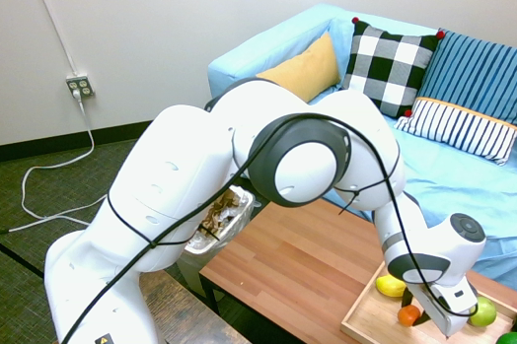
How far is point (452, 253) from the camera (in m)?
0.72
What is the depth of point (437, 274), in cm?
72.5
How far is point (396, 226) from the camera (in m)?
0.76
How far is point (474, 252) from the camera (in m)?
0.72
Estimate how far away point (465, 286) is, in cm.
80.5
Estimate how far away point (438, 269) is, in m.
0.71
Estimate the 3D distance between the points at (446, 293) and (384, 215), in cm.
32.7
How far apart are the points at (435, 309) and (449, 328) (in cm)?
4.7
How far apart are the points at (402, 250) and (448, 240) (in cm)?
8.1
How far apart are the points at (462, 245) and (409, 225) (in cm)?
9.7
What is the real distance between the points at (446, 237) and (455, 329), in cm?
24.0
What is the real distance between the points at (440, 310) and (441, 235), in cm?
21.7
